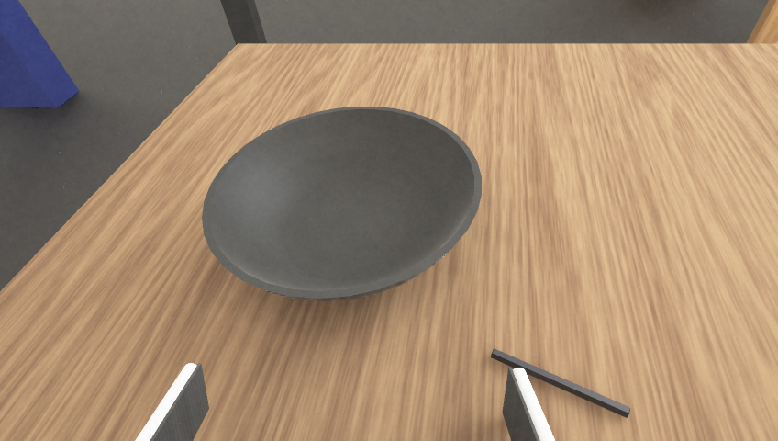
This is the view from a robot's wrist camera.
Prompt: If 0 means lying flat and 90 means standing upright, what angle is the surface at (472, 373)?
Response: 0°.

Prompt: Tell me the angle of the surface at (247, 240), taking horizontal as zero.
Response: 48°.

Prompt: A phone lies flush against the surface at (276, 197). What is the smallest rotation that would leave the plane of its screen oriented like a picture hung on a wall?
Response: 50°.

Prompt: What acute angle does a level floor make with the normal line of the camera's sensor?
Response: 46°.

